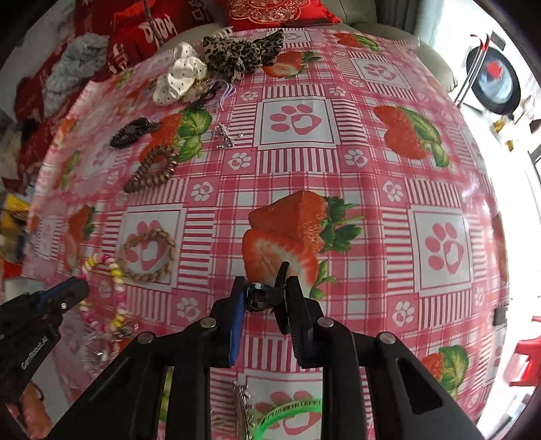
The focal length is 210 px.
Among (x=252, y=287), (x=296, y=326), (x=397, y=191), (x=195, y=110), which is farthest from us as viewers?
(x=195, y=110)

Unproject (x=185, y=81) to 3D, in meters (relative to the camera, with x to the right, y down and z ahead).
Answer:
(-0.098, -0.182, 0.192)

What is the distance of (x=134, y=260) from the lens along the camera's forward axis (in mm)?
155

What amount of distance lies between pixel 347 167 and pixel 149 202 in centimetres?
17.4

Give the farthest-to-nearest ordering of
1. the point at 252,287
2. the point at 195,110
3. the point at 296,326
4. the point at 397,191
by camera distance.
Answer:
the point at 195,110, the point at 397,191, the point at 252,287, the point at 296,326

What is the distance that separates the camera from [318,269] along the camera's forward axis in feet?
0.437

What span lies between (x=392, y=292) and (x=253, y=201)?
121mm

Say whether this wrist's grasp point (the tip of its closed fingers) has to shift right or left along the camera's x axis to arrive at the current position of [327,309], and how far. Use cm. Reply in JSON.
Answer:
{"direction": "right", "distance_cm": 4.0}

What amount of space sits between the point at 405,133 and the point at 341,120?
7.0 centimetres

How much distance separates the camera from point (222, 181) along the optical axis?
163 mm

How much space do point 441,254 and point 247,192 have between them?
0.542 feet

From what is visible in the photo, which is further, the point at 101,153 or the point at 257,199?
the point at 101,153

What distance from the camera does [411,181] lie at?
0.465 feet

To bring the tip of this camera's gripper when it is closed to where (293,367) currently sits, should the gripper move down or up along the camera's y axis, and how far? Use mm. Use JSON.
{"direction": "down", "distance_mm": 54}

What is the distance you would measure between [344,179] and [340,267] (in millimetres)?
67

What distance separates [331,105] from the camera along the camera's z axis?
0.173 meters

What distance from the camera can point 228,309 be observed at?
0.081 meters

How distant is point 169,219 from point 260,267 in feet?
0.283

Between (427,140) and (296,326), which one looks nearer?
(296,326)

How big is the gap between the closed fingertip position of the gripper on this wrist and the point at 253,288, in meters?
0.015

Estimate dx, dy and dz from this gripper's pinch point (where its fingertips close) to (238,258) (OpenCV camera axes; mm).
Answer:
(-20, -18, 14)

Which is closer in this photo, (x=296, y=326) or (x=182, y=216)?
(x=296, y=326)

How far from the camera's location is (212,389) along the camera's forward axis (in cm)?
11.7

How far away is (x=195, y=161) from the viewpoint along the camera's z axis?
174 millimetres

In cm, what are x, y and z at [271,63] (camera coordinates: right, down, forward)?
(0.9, -21.7, 20.6)

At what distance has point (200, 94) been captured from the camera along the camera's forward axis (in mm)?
201

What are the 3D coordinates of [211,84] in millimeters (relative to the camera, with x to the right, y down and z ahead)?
(-66, -178, 201)
